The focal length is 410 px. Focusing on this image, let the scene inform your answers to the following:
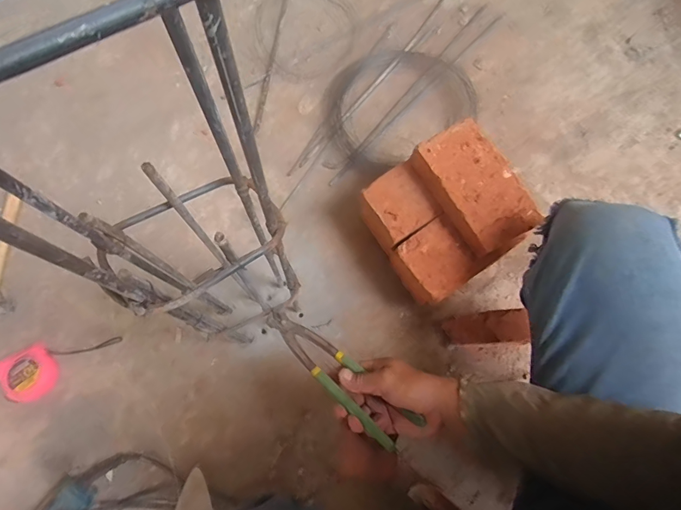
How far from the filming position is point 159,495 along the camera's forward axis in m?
0.648

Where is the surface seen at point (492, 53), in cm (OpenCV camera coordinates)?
(31.8, -42.8, 90.1)

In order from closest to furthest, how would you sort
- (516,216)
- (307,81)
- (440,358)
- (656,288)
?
1. (656,288)
2. (516,216)
3. (440,358)
4. (307,81)

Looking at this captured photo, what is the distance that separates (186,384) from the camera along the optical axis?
71.5 cm

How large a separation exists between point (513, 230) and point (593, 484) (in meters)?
0.334

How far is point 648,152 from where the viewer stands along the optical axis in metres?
0.896

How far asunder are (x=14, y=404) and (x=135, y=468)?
0.240 meters

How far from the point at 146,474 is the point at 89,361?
0.721 ft

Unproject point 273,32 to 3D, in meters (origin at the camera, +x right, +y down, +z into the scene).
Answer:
(-0.151, -0.494, 0.900)

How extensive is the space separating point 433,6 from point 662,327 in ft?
2.631

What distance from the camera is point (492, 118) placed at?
89.3cm

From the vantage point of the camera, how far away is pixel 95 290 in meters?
0.731

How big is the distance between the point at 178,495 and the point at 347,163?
660mm

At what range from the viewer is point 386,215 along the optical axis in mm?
656

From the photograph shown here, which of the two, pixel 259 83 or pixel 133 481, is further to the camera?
pixel 259 83

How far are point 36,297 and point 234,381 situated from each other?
0.405m

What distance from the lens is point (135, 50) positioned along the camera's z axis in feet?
2.890

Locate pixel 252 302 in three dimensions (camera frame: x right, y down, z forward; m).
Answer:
(-0.165, 0.088, 0.754)

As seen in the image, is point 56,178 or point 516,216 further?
point 56,178

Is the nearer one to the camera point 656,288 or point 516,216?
point 656,288

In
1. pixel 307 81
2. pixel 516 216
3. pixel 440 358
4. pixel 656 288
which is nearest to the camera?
pixel 656 288

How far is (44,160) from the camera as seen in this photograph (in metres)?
0.829

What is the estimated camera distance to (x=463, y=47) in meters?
0.896
